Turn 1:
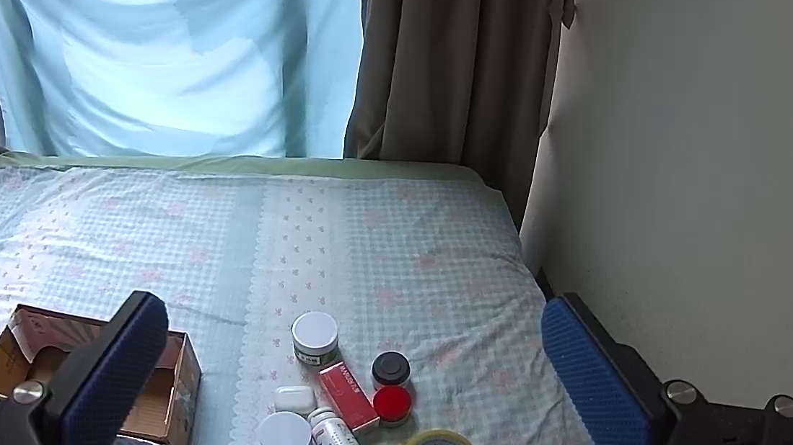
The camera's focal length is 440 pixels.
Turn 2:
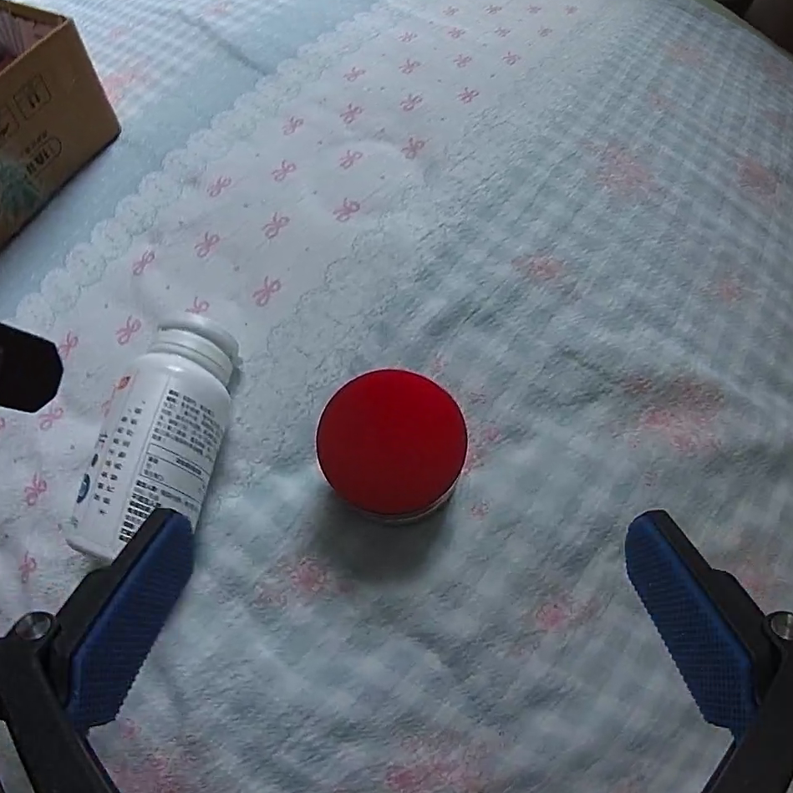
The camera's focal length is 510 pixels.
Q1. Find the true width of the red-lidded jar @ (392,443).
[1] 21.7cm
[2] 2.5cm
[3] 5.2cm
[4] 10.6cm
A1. 3

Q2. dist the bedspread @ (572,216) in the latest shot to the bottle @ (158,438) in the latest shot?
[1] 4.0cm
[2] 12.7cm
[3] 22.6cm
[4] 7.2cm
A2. 3

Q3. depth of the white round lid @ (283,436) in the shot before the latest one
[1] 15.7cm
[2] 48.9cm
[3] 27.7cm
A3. 2

